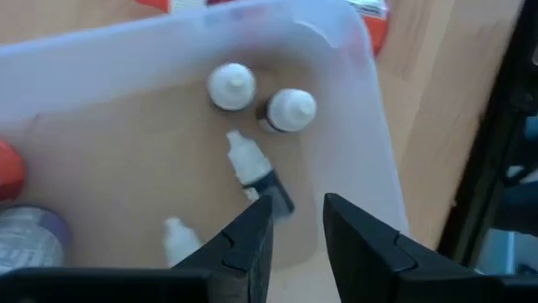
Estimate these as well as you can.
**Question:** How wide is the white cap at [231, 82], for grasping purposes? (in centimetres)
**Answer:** 1.9 cm.

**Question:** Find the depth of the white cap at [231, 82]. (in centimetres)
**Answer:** 11.5 cm.

